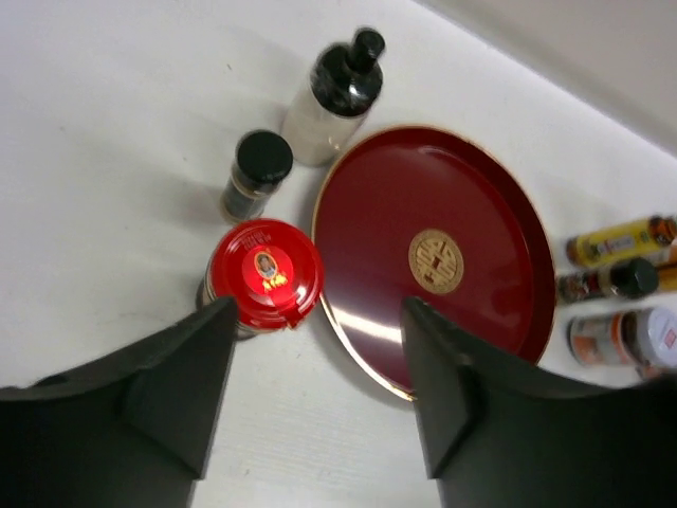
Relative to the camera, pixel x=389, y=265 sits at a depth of 42 centimetres.
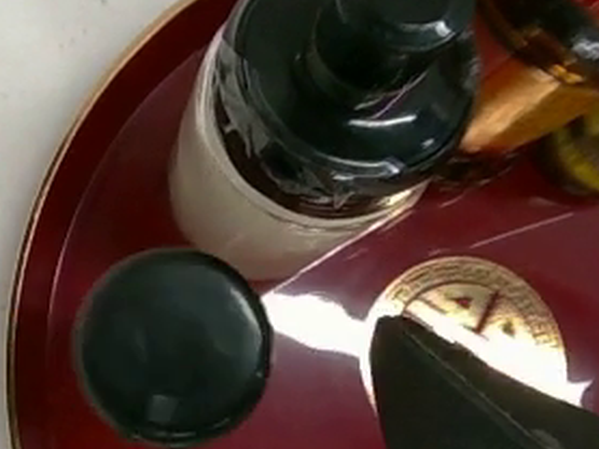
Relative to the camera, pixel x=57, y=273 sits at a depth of 26 centimetres.
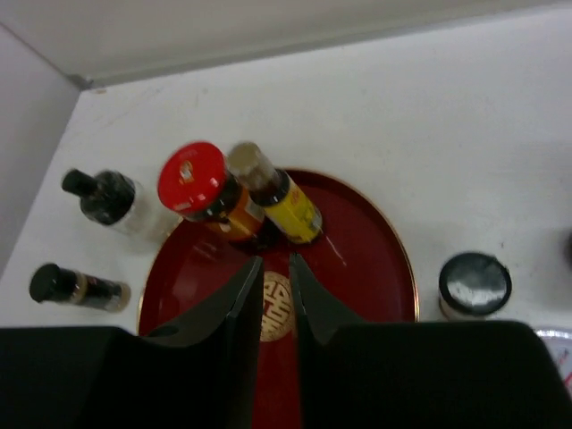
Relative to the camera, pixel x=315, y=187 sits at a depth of 40 centimetres.
